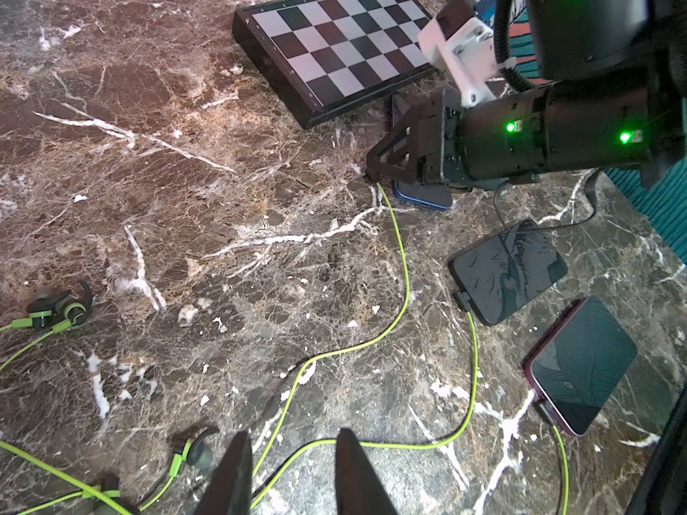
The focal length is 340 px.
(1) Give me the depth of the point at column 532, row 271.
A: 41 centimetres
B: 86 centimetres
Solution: A
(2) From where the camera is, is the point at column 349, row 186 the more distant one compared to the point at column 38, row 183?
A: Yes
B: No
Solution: A
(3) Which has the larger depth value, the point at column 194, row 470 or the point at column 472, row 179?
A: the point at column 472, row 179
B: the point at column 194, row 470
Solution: A
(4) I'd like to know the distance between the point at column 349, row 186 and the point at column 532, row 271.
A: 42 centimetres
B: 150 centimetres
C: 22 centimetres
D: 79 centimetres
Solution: C
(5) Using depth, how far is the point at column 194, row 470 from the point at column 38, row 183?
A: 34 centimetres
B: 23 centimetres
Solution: B
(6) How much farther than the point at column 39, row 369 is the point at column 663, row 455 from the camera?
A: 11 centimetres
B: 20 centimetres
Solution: B
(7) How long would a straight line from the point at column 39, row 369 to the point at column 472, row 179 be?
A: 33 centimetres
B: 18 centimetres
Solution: A
